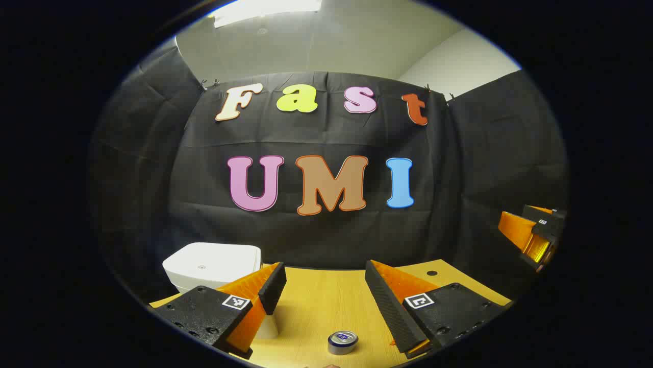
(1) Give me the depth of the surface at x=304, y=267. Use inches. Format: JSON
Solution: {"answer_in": 27.4}
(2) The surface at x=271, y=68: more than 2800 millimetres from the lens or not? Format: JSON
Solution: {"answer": false}
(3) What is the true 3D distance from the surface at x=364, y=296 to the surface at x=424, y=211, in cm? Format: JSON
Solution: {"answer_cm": 52.0}
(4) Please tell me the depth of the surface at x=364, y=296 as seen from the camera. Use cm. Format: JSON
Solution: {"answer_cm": 42.7}
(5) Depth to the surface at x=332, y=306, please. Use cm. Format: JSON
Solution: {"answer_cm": 37.9}
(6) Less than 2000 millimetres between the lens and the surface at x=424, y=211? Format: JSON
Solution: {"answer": true}
